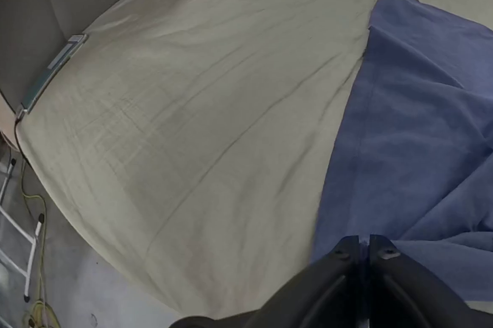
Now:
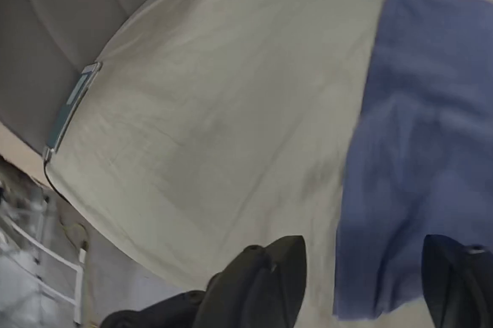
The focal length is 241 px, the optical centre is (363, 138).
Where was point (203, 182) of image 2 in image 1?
[153, 170]
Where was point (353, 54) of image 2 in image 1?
[320, 73]
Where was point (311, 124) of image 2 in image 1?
[265, 133]
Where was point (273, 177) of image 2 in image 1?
[218, 178]
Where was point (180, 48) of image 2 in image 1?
[162, 38]
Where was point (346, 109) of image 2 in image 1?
[301, 124]
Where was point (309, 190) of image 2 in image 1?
[250, 196]
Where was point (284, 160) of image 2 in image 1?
[232, 163]
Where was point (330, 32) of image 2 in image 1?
[304, 49]
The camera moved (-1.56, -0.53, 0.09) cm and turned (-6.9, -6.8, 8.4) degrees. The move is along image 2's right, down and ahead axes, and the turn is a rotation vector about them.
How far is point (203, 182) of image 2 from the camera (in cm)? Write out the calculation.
Match in image 1: (153, 170)
Lens distortion: too large to triangulate
Depth ≈ 15.4 cm
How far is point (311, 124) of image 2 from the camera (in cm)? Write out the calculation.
Match in image 1: (265, 133)
Lens distortion: too large to triangulate
Depth ≈ 17.9 cm
